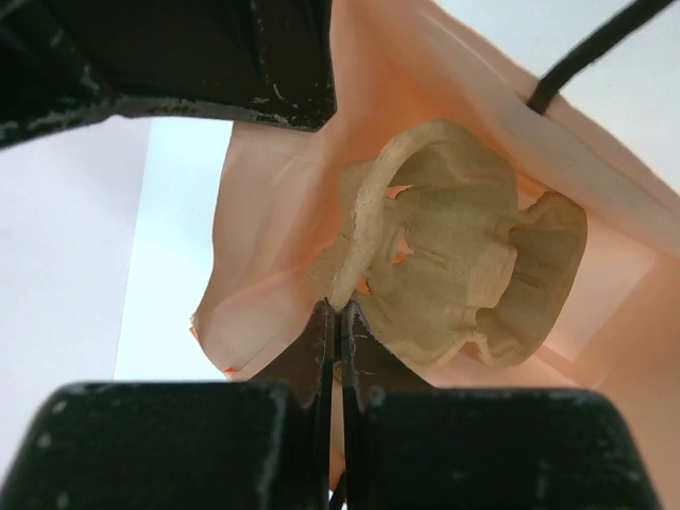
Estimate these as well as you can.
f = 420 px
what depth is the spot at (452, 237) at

Around 0.199 meters

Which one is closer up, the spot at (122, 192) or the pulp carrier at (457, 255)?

The pulp carrier at (457, 255)

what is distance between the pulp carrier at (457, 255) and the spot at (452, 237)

Around 0.009 meters

